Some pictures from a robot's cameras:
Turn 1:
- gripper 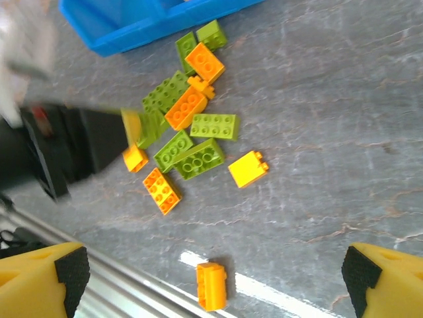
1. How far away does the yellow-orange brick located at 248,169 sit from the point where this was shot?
12.6 in.
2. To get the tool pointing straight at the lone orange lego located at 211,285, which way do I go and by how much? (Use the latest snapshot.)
0.1 in left, 7.7 in down.
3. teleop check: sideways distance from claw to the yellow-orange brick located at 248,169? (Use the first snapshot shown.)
1.6 in right.
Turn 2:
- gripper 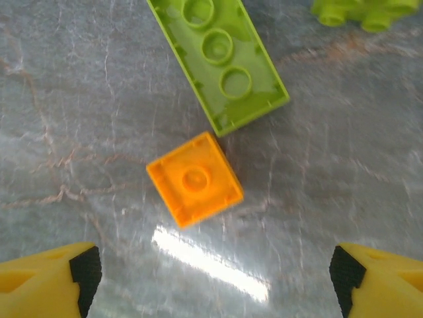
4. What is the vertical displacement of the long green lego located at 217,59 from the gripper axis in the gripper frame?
2.4 in up.
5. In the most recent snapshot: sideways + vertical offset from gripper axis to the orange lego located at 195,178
0.3 in left, 0.6 in up.
